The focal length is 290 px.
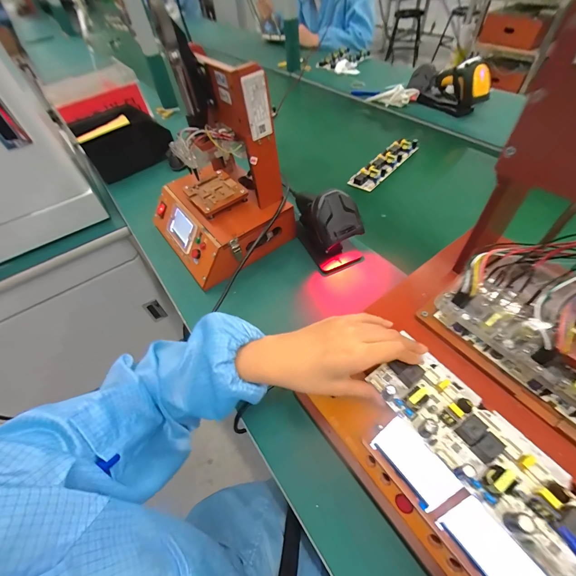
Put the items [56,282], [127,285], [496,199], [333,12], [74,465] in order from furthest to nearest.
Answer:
[333,12] > [127,285] > [56,282] > [496,199] > [74,465]

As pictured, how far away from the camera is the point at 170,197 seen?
591 millimetres

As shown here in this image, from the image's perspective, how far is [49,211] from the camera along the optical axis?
68.0 cm

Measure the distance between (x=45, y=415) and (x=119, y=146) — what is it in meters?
0.668

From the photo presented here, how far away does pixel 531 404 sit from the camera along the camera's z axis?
0.269 meters

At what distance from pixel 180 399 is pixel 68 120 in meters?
0.922

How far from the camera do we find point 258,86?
386mm

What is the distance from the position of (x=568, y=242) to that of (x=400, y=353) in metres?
0.181

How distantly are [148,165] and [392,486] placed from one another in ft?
2.997

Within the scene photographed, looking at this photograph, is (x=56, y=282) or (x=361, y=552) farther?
(x=56, y=282)

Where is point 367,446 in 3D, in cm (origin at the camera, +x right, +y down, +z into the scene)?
(8.5, 16.9, 30.7)

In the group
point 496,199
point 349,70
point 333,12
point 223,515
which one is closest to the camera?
point 496,199

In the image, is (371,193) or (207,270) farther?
(371,193)

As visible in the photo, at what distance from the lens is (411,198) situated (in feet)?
2.271

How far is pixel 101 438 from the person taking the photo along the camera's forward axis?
0.265m

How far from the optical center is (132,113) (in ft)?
2.609

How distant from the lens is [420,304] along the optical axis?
1.144 feet

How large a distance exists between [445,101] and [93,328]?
130.7 centimetres

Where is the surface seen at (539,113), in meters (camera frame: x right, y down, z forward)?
(0.183, -0.127, 0.209)

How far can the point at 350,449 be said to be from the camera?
1.062 ft

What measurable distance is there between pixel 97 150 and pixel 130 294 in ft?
1.385

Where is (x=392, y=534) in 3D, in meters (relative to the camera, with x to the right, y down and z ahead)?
(0.148, 0.348, 0.408)
